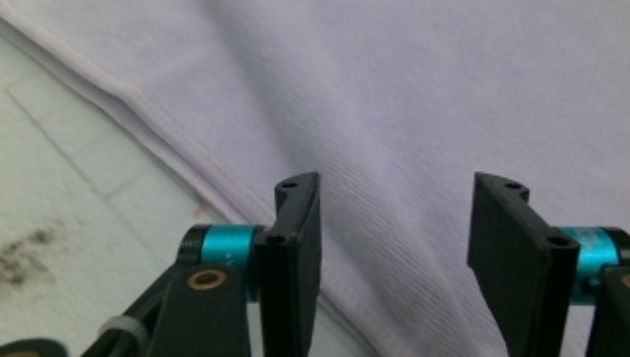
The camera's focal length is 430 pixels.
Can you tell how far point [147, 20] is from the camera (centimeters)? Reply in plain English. It's about 19.8 centimeters away.
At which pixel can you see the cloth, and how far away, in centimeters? [451, 79], 17.4 centimeters
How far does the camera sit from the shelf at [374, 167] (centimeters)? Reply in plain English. I don't see any shelf in this image.
